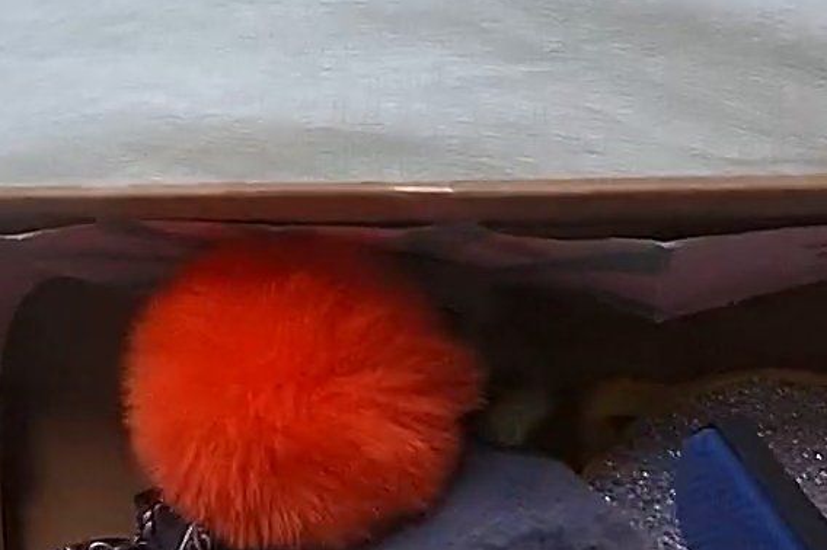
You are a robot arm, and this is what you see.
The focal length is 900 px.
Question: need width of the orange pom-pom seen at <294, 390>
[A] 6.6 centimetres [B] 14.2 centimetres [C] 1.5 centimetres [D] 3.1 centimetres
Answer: A

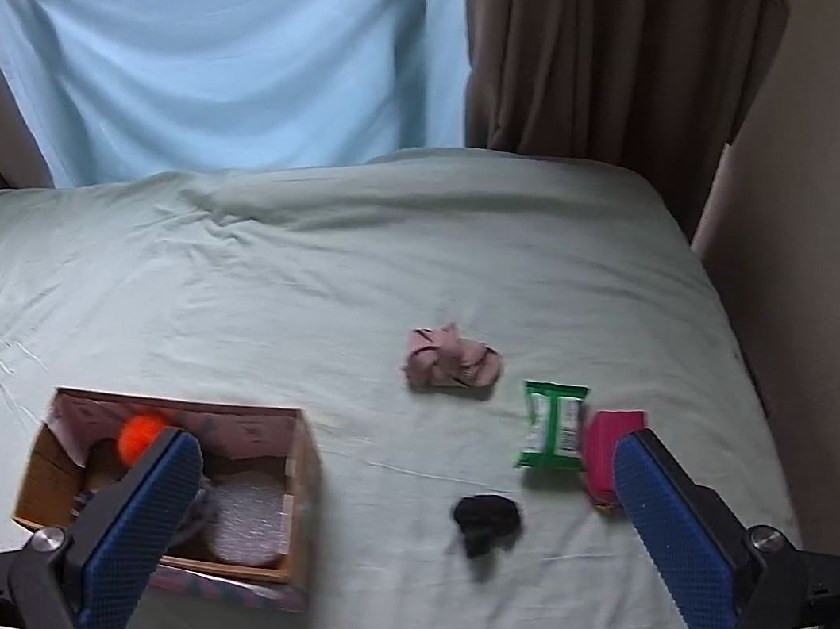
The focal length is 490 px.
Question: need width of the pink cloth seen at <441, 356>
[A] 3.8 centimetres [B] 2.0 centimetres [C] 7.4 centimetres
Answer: C

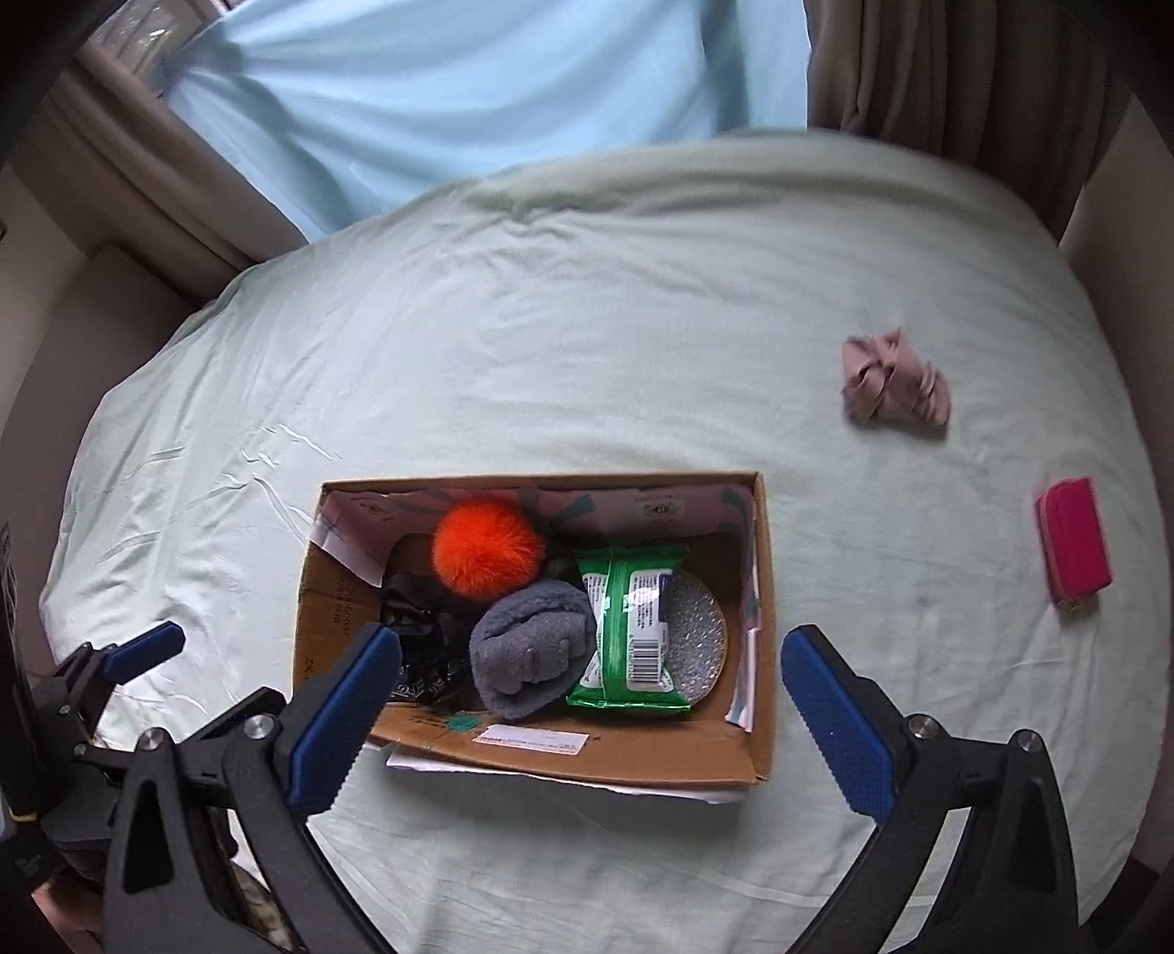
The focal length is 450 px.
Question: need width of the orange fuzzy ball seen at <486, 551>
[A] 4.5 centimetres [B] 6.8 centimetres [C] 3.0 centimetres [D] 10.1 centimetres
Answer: B

